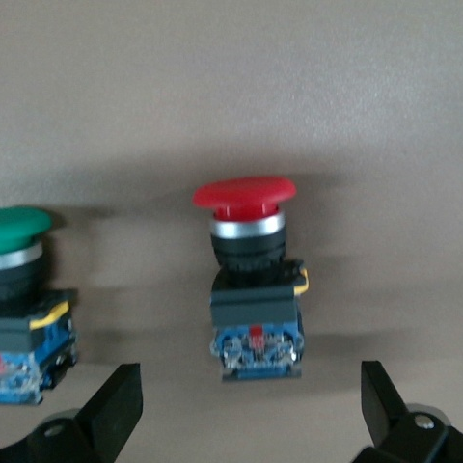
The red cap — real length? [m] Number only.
0.037
